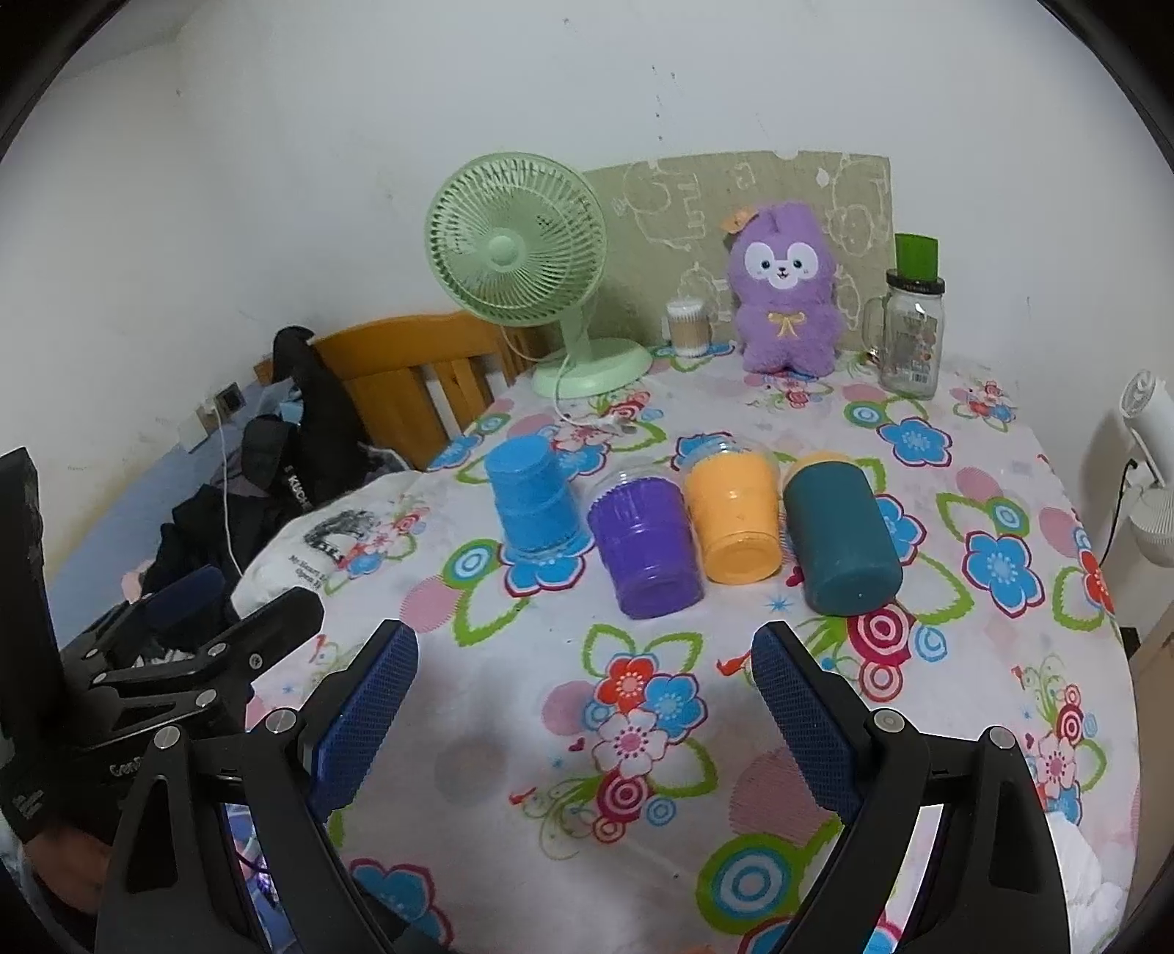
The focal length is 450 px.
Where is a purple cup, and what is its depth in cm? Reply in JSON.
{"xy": [648, 552], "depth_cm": 26.9}
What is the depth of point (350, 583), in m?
0.387
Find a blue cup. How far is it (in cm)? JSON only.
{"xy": [534, 503], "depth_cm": 33.7}
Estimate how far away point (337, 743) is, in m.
0.067
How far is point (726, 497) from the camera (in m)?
0.282
